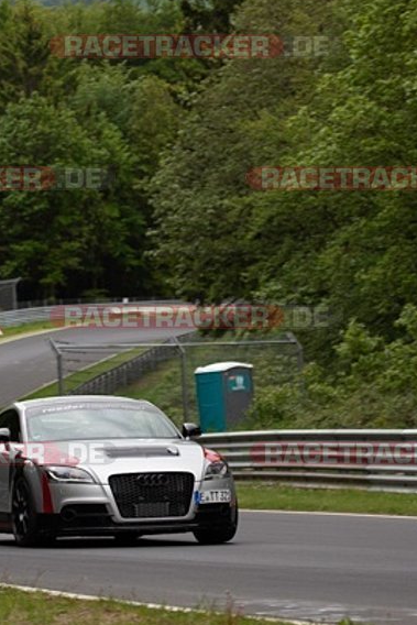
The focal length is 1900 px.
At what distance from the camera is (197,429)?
18.4 metres

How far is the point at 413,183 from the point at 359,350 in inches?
249

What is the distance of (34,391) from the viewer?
6432 centimetres

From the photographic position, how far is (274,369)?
1454 inches

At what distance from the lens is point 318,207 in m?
50.5

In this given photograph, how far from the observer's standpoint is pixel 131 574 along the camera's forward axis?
14.7 metres

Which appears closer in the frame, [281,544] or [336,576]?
[336,576]

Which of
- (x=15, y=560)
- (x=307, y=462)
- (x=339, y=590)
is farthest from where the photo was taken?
(x=307, y=462)

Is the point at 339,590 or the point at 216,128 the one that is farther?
the point at 216,128

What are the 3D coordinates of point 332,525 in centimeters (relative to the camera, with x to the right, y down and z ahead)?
(131, 224, 2020)

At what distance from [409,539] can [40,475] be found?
3426 millimetres

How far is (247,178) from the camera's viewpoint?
55.2 m

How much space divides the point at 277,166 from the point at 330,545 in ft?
111

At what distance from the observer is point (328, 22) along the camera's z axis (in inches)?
2191

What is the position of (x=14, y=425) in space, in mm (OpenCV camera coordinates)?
(-1880, 1093, 18510)

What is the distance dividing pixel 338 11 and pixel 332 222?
6.65m

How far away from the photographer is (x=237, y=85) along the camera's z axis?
57.7m

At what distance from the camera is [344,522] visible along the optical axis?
2072 centimetres

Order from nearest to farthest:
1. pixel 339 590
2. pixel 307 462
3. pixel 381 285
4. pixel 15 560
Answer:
pixel 339 590 < pixel 15 560 < pixel 307 462 < pixel 381 285

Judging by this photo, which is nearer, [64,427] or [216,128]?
[64,427]

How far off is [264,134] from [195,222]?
347 cm

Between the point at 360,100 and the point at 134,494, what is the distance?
1141 inches

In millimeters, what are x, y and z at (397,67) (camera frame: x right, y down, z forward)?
(4602, -5946, 45972)
